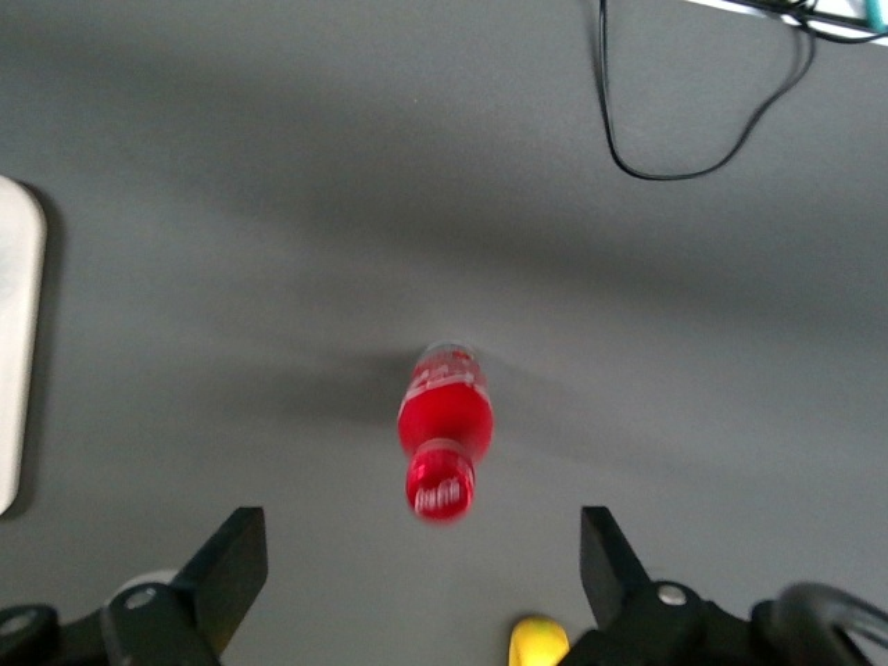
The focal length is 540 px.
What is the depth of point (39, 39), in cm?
35.9
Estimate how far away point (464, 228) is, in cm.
37.6
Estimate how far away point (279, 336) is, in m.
0.390
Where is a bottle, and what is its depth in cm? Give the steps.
Location: (446, 416)
Opposite edges: (398, 432), (491, 432)
Apparent span = 491 - 398 = 93 px
Actual span ≈ 4.7 cm
Depth = focal length * actual span / apparent span = 540 * 4.7 / 93 = 27.3 cm
